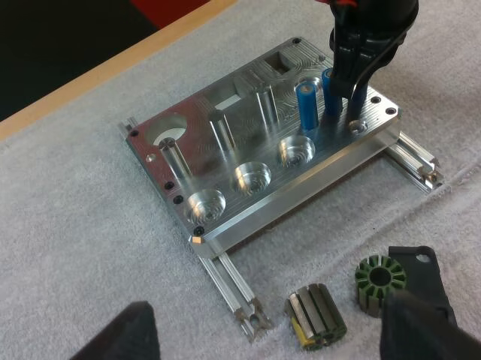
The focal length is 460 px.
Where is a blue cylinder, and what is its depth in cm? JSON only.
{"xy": [306, 89], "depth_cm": 41.9}
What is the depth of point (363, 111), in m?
0.445
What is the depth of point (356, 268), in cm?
38.0
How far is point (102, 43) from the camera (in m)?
0.987
